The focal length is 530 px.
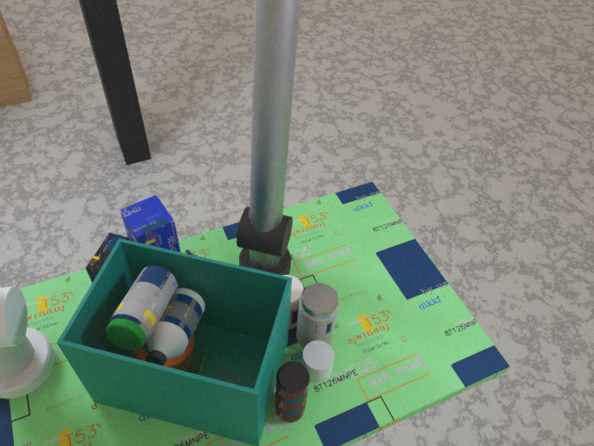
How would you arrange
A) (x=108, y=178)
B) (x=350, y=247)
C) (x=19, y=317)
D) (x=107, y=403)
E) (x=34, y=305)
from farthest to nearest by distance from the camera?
1. (x=108, y=178)
2. (x=350, y=247)
3. (x=34, y=305)
4. (x=107, y=403)
5. (x=19, y=317)

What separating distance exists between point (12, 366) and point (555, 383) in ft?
5.656

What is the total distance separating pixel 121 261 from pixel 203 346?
23.1cm

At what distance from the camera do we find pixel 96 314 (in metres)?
0.851

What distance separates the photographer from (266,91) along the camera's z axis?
31.69 inches

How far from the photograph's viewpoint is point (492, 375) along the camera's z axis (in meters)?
1.005

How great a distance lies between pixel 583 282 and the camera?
2.153 m

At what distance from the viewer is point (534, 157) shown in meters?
2.637

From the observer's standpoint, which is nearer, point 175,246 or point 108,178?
point 175,246

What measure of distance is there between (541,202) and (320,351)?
6.131 ft

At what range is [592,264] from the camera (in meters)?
2.215

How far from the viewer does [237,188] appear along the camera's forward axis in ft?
7.887

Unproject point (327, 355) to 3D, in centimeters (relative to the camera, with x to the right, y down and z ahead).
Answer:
(5.5, 23.7, 94.5)

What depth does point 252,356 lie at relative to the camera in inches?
39.15

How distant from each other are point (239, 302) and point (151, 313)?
17.2 centimetres

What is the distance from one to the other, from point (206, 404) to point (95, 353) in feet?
0.594

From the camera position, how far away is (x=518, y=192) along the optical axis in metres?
2.472

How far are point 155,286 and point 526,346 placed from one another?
158.1cm

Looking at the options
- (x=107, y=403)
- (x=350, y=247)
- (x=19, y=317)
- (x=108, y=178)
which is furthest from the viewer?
(x=108, y=178)

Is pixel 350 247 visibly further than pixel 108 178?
No

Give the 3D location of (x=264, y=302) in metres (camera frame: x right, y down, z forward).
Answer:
(-0.056, 0.139, 0.919)

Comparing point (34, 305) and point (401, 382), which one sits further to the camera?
point (34, 305)

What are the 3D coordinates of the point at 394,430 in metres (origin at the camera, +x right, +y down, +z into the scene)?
(0.320, 0.677, 1.731)
